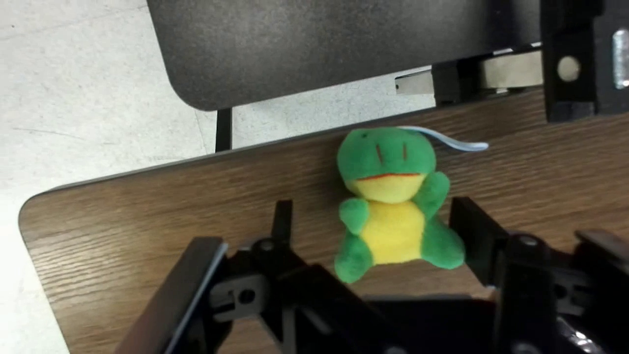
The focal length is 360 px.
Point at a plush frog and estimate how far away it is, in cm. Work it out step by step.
Pixel: (398, 232)
Edge pixels: (381, 128), (400, 262)
Size in the image = sqrt((400 - 381)^2 + (262 - 128)^2) = 135 px
Actual size: about 5.4 cm
Distance from the camera = focal length * actual size / size in the image = 360 * 5.4 / 135 = 14.4 cm
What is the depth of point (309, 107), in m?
0.84
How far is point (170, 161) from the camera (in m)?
0.86
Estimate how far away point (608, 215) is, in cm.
17.5
